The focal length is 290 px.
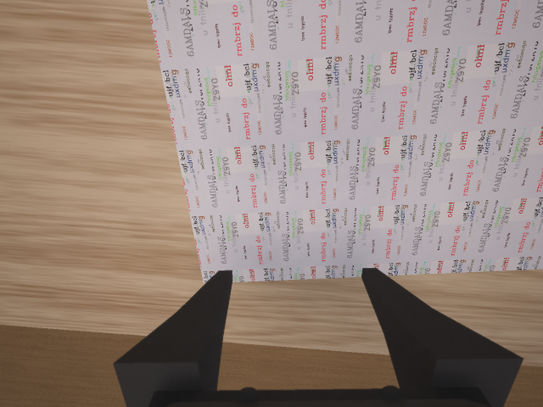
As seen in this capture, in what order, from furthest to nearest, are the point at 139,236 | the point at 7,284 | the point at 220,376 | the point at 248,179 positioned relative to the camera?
the point at 220,376
the point at 7,284
the point at 139,236
the point at 248,179

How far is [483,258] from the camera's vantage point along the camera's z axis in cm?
22.7

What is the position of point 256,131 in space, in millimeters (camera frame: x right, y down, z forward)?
(-10, -48, 193)

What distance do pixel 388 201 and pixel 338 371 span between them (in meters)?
1.62

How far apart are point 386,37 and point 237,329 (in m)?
0.25

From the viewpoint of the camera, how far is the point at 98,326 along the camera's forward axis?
0.873 ft

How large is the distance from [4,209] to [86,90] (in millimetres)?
120

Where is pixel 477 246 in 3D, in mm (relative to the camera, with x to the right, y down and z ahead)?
(160, 33, 223)

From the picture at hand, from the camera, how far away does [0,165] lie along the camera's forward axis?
8.15 inches

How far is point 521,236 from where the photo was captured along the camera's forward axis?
0.22 metres

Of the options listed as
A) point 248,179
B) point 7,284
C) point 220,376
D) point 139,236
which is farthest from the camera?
point 220,376

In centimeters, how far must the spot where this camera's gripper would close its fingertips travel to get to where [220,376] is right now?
171.6

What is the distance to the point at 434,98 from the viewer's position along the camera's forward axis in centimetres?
18.2

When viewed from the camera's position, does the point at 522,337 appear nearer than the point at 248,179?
No

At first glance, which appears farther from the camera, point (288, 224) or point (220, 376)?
point (220, 376)

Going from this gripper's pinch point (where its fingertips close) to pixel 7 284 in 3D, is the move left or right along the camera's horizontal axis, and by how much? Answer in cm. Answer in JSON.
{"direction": "left", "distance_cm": 24.1}

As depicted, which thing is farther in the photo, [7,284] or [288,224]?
[7,284]

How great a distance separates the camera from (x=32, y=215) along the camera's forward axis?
0.22m

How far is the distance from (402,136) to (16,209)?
0.29 metres

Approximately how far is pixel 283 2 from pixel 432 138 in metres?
0.13

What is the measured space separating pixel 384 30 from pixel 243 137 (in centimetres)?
10.6

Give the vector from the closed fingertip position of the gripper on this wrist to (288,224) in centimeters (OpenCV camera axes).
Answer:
(0.1, -1.7, 8.6)

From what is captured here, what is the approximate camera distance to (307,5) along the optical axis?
165 mm

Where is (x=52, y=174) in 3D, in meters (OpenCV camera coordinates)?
(-0.159, -0.021, 0.209)

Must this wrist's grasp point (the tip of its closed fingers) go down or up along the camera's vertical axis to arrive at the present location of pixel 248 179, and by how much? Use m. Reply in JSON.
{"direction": "up", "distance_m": 0.050}

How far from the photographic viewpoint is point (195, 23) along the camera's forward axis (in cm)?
16.9

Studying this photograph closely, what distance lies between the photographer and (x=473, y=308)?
247 mm
